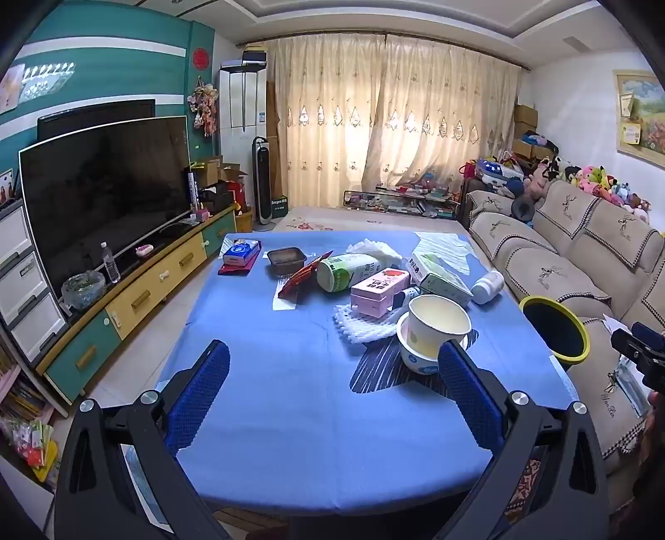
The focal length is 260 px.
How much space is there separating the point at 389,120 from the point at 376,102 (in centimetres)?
25.9

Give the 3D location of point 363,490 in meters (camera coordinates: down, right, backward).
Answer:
(0.211, 0.032, -0.180)

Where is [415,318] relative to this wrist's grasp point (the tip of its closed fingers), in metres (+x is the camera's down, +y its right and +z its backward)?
(0.016, 0.098, -0.148)

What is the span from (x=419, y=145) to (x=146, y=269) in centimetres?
292.1

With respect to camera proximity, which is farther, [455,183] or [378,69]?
[455,183]

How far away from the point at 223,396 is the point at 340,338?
7.21 inches

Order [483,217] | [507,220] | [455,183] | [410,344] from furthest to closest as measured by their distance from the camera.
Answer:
[455,183] → [483,217] → [507,220] → [410,344]

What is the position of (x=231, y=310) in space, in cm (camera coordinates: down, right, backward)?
(6.3, -16.8, -41.1)

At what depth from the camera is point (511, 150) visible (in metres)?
2.141

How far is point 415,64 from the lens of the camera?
2.024 m

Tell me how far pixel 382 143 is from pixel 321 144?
0.712 meters

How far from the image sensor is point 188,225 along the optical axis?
1.713m

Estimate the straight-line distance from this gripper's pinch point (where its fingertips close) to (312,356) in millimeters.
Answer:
220

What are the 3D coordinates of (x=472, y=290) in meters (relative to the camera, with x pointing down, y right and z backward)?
(0.032, 0.269, -0.428)

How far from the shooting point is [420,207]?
101.44 inches

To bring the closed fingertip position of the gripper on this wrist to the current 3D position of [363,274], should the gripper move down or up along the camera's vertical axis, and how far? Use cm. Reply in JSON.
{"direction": "up", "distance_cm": 3.4}

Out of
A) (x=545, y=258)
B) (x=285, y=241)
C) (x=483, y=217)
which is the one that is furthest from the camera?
(x=483, y=217)

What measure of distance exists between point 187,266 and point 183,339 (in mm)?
1561

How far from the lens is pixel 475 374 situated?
0.254ft

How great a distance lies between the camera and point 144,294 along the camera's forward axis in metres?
1.257

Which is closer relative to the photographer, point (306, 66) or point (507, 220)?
point (507, 220)

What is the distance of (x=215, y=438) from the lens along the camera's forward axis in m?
0.220

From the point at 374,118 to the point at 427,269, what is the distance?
2797 millimetres

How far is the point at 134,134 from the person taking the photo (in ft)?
3.747

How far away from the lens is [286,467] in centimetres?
20.2

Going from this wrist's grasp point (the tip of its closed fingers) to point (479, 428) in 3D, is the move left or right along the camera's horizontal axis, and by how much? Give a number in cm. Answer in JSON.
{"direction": "right", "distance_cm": 5.2}

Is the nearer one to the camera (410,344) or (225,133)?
(410,344)
